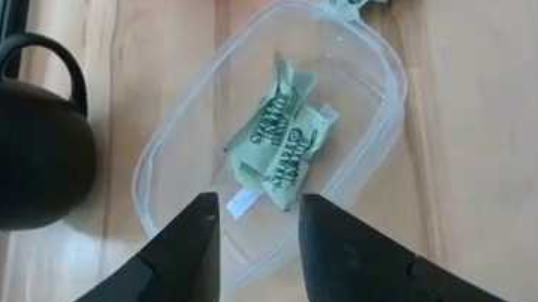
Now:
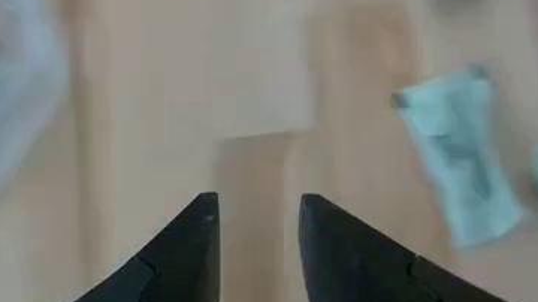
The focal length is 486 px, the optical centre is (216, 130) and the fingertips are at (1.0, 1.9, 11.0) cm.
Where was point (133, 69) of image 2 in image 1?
[471, 111]
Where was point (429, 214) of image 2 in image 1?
out of view
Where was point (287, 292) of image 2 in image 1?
out of view
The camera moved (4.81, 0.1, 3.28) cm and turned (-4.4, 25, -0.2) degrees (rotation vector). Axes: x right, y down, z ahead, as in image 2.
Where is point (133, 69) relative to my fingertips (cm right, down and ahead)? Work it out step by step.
Match in image 1: (471, 111)
Lens distortion: small
With the camera's turn undone = (471, 111) rotated by (4.4, -25, 0.2) degrees = (240, 78)
Shift in x = 240 - 133 = 107 px
Pixels from centre = 240 - 216 = 24 px
Depth = (focal length × move right - pixels from centre × move ahead) / shift = (486 × 4.81 - 24 × 3.28) / 107 = (2337.66 - 78.72) / 107 = 2258.94 / 107 = 21.1 cm
Right of the camera = (x - centre x) × depth / focal length = (133 - 216) × 21.1 / 486 = -3.6 cm
Down from the camera = (y - centre y) × depth / focal length = (69 - 130) × 21.1 / 486 = -2.6 cm
From the fingertips = (right, down, depth) - fingertips = (-3.6, -2.6, 21.1) - (1.0, 1.9, 11.0) = (-4.6, -4.5, 10.1) cm
Is that point where the fingertips would close? no
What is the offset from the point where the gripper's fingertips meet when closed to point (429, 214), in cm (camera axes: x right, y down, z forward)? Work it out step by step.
Match in image 1: out of view, so can't triangulate
Depth by eye ≈ 17.9 cm
Right of the camera = (x - centre x) × depth / focal length = (429 - 216) × 17.9 / 486 = 7.8 cm
Down from the camera = (y - centre y) × depth / focal length = (214 - 130) × 17.9 / 486 = 3.1 cm
From the fingertips = (right, down, depth) - fingertips = (7.8, 3.1, 17.9) - (1.0, 1.9, 11.0) = (6.8, 1.2, 6.9) cm
Is that point where the fingertips would close? no
